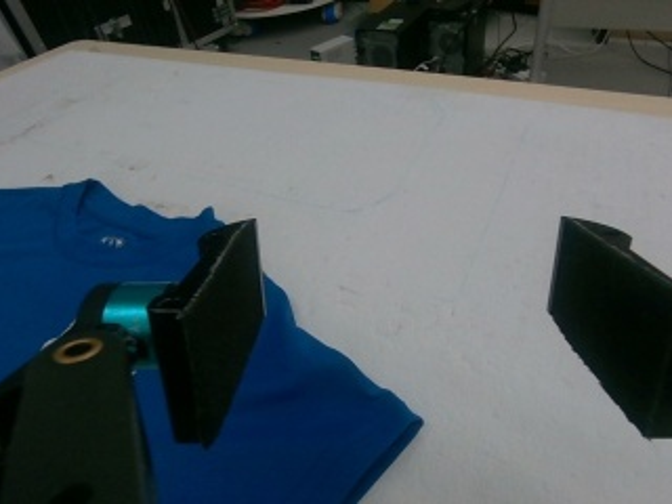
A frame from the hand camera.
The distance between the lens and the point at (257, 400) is 0.215 m.
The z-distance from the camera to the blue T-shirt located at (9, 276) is 0.315 m.
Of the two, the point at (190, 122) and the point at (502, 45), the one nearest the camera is the point at (190, 122).
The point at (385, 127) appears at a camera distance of 0.400 m.
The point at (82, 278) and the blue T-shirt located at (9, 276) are 0.057 m apart.
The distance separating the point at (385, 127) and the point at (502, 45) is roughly 1.916 m.
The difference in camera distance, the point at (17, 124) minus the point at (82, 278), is 0.206 m.
